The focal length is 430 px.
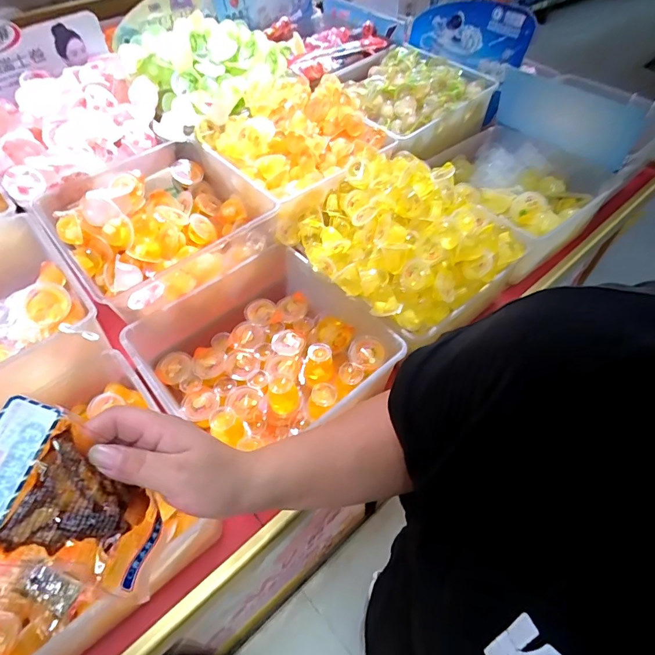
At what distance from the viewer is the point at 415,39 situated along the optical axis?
1045 mm

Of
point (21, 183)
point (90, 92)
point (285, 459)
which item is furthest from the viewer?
point (90, 92)

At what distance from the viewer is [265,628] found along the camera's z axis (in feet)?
3.601

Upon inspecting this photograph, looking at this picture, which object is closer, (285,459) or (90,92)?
(285,459)

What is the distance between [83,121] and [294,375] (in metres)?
0.621

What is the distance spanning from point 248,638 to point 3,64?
1.359 m

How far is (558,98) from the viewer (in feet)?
3.080

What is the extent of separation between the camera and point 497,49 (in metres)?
0.906

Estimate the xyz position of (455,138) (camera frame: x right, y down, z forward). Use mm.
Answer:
(277, -409, 929)

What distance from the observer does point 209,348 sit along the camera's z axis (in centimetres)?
70.2

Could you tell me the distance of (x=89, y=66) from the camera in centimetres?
82.9

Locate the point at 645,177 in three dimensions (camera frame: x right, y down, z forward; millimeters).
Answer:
(747, -353, 1008)

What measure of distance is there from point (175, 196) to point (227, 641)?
3.288 ft

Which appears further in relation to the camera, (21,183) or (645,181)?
(645,181)

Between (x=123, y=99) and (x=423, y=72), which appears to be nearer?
(x=123, y=99)

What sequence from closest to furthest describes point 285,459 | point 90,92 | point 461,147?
point 285,459
point 90,92
point 461,147

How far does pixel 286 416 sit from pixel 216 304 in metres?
0.222

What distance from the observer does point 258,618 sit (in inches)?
42.81

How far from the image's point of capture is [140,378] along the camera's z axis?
0.571m

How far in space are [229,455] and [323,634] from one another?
1.083 meters

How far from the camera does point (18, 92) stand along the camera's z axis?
80.0cm

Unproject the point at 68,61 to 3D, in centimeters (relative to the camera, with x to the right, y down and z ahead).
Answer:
(-49.6, -50.9, 82.1)

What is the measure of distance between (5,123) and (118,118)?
0.189 m
